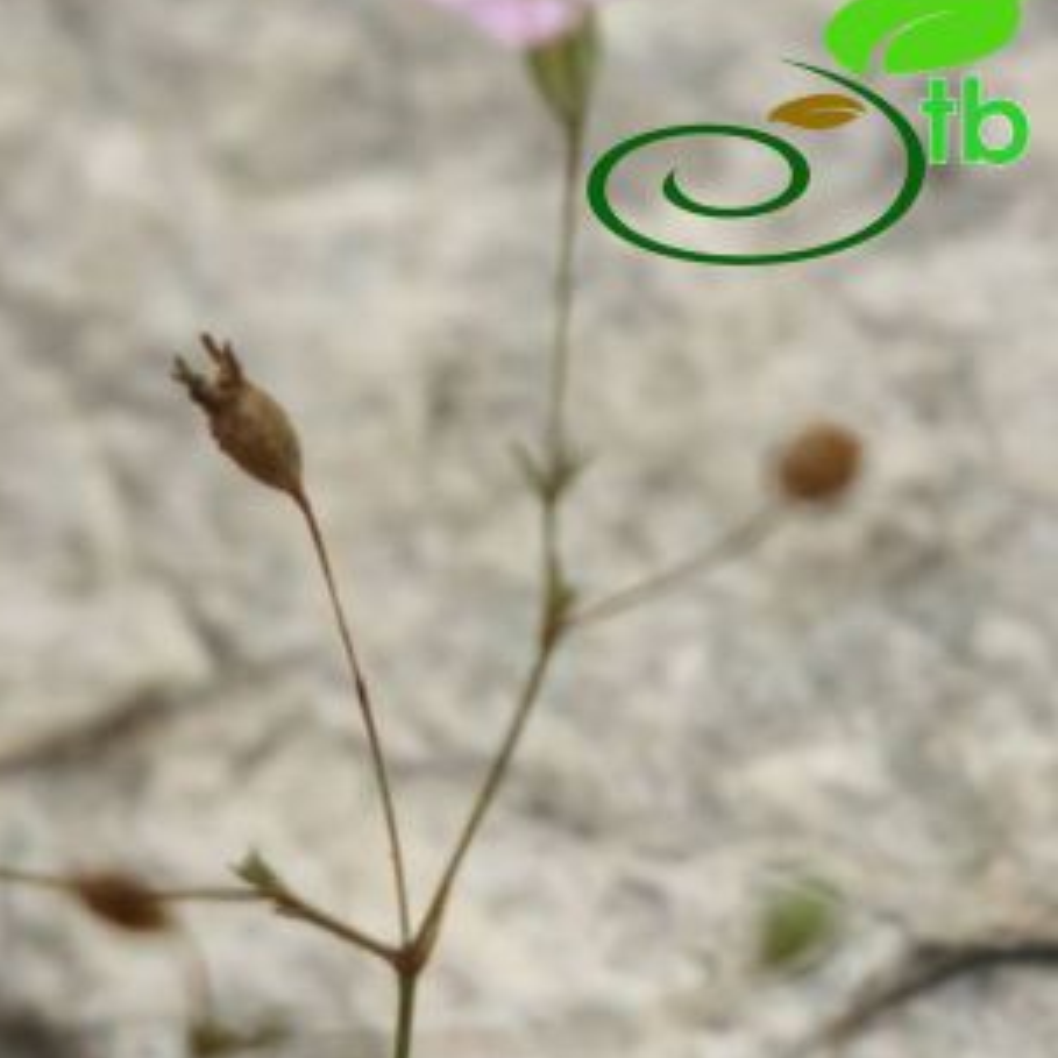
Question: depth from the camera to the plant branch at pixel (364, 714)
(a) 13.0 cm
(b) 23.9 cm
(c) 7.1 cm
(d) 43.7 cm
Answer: a

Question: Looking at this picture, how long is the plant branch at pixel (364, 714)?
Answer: 1.4 cm

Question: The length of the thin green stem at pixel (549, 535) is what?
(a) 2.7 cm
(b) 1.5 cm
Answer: a

